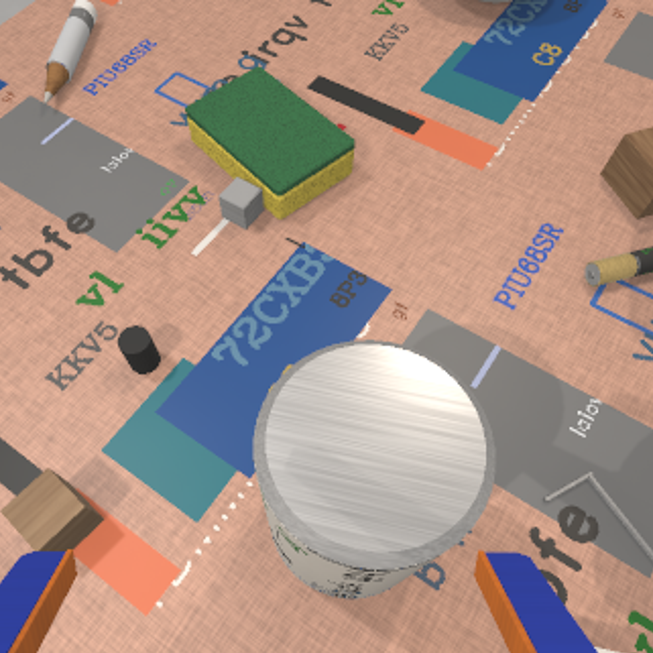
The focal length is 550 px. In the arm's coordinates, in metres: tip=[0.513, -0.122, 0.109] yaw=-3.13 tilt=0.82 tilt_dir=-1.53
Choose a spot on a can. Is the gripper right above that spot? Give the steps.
Can: at (371, 464)
Where the gripper would land, going straight down: (291, 616)
Gap right in the image ≈ 0.025 m
Gap up in the image ≈ 0.036 m
Image right, in the arm's axes = (cos(yaw), sin(yaw)) = (cos(-3.13), sin(-3.13)) = (-1.000, -0.012)
Image up, in the arm's axes = (-sin(yaw), cos(yaw)) = (0.012, -1.000)
Move = gap right * image right + gap up * image up = 0.025 * (-1.000, -0.012) + 0.036 * (0.012, -1.000) = (-0.025, -0.036) m
Target = tip + move = (0.513, -0.122) + (-0.025, -0.036) = (0.488, -0.158) m
Length of the move = sqrt((-0.025)^2 + (-0.036)^2) = 0.044 m
Lined up (within 0.02 m)? 0.044 >= 0.02, so no
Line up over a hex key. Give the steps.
Hex key: at (633, 531)
Where the gripper would land, going straight down: (291, 616)
Gap right in the image ≈ 0.159 m
Gap up in the image ≈ 0.036 m
Image right, in the arm's axes = (cos(yaw), sin(yaw)) = (cos(-3.13), sin(-3.13)) = (-1.000, -0.012)
Image up, in the arm's axes = (-sin(yaw), cos(yaw)) = (0.012, -1.000)
Move = gap right * image right + gap up * image up = 0.159 * (-1.000, -0.012) + 0.036 * (0.012, -1.000) = (-0.159, -0.038) m
Target = tip + move = (0.513, -0.122) + (-0.159, -0.038) = (0.354, -0.160) m
Length of the move = sqrt((-0.159)^2 + (-0.038)^2) = 0.163 m
Lined up already (within 0.02 m)? 0.163 >= 0.02, so no
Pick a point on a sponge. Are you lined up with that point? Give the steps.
Sponge: at (271, 141)
Where the gripper would land, going straight down: (291, 616)
Gap right in the image ≈ -0.012 m
Gap up in the image ≈ 0.270 m
Image right, in the arm's axes = (cos(yaw), sin(yaw)) = (cos(-3.13), sin(-3.13)) = (-1.000, -0.012)
Image up, in the arm's axes = (-sin(yaw), cos(yaw)) = (0.012, -1.000)
Move = gap right * image right + gap up * image up = -0.012 * (-1.000, -0.012) + 0.270 * (0.012, -1.000) = (0.015, -0.270) m
Target = tip + move = (0.513, -0.122) + (0.015, -0.270) = (0.528, -0.392) m
Length of the move = sqrt(0.015^2 + (-0.270)^2) = 0.270 m
Lined up (within 0.02 m)? 0.270 >= 0.02, so no
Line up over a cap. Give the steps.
Cap: at (139, 348)
Where the gripper would land, going straight down: (291, 616)
Gap right in the image ≈ -0.078 m
Gap up in the image ≈ 0.126 m
Image right, in the arm's axes = (cos(yaw), sin(yaw)) = (cos(-3.13), sin(-3.13)) = (-1.000, -0.012)
Image up, in the arm's axes = (-sin(yaw), cos(yaw)) = (0.012, -1.000)
Move = gap right * image right + gap up * image up = -0.078 * (-1.000, -0.012) + 0.126 * (0.012, -1.000) = (0.080, -0.125) m
Target = tip + move = (0.513, -0.122) + (0.080, -0.125) = (0.593, -0.247) m
Length of the move = sqrt(0.080^2 + (-0.125)^2) = 0.148 m
Lined up already (within 0.02 m)? 0.148 >= 0.02, so no
